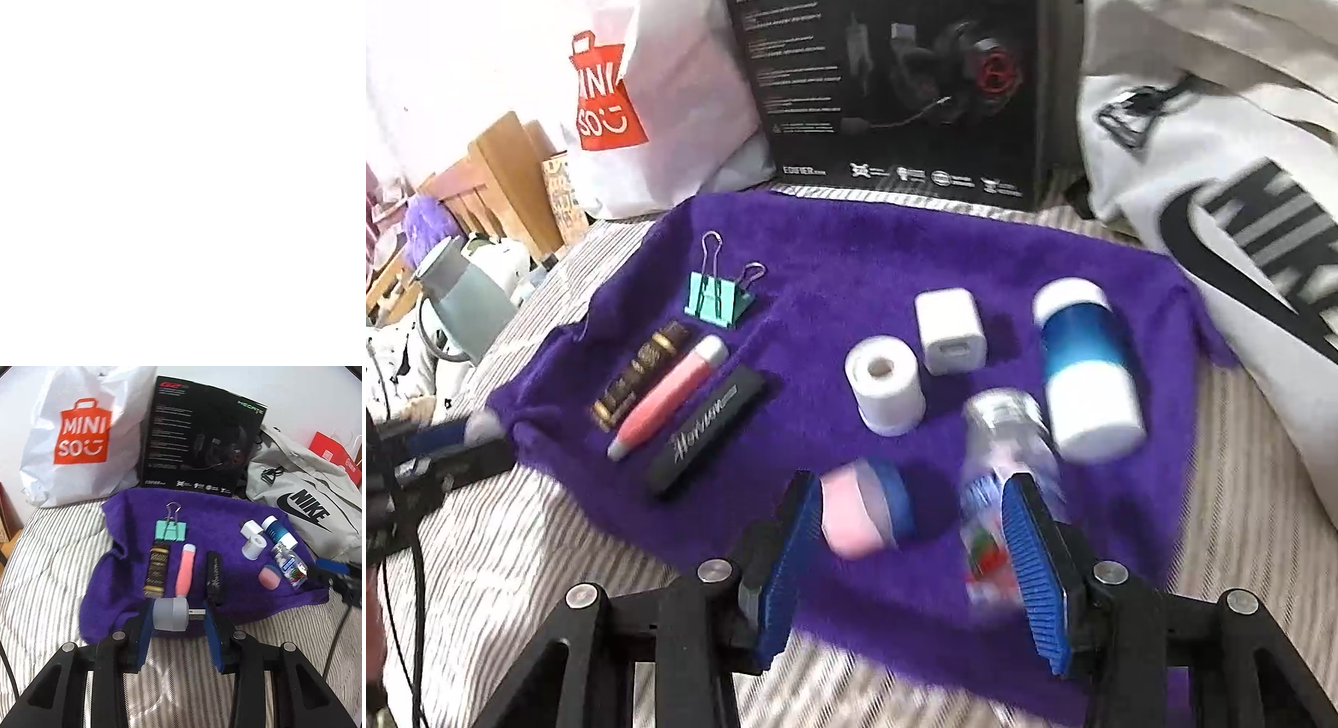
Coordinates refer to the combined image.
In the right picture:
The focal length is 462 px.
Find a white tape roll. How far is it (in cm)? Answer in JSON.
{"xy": [885, 384], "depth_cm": 18.3}
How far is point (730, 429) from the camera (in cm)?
21.2
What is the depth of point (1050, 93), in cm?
24.2
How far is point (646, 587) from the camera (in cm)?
17.1
